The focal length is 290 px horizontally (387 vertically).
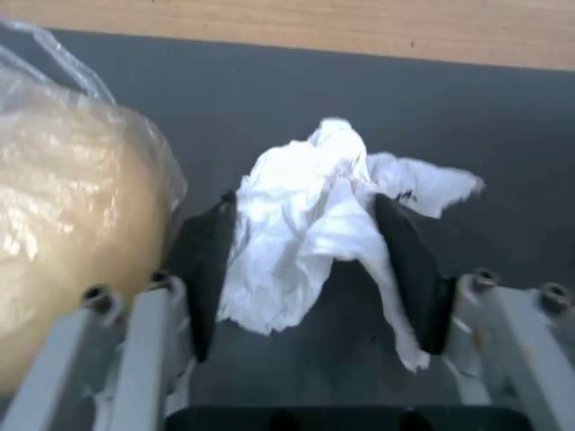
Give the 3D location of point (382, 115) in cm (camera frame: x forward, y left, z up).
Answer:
(20.2, -6.4, 5.2)

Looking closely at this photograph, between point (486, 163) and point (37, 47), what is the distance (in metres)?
0.30

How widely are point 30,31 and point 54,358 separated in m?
0.21

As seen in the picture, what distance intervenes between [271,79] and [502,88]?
0.18 meters

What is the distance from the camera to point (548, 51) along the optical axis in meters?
0.26

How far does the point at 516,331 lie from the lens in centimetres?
6.6

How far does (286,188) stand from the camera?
138 mm

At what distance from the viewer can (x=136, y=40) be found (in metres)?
0.21

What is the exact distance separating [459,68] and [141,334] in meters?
0.26

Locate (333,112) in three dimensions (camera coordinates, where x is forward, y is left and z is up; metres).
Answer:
(0.198, -0.029, 0.052)

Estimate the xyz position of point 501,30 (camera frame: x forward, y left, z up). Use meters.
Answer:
(0.271, -0.196, 0.129)

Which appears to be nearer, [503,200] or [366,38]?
[503,200]

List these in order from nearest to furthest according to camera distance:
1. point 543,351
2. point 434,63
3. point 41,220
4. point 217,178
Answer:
point 543,351, point 41,220, point 217,178, point 434,63

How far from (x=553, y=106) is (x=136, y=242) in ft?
0.97

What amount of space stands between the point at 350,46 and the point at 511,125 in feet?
0.41

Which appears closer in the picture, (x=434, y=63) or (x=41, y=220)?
(x=41, y=220)

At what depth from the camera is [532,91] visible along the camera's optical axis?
23.4cm

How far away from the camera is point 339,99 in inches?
8.03

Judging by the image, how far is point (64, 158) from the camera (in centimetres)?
9.6

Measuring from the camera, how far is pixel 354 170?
14.2 centimetres

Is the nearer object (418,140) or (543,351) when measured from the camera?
(543,351)

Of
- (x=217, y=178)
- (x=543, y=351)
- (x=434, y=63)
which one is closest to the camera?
(x=543, y=351)

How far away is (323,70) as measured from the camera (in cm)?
21.6
